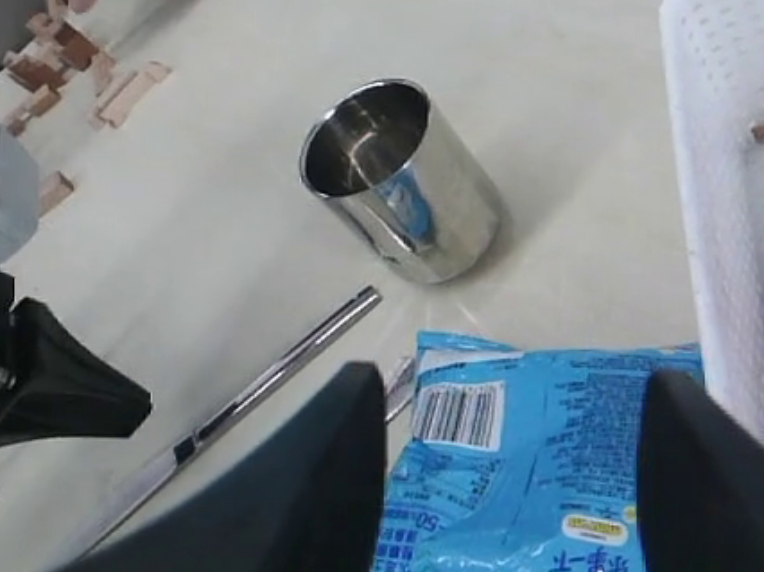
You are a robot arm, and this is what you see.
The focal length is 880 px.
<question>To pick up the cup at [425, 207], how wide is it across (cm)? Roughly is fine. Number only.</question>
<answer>6</answer>
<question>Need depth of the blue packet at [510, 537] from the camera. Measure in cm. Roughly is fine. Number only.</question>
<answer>28</answer>
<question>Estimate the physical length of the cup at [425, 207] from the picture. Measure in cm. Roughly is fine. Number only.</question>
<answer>9</answer>
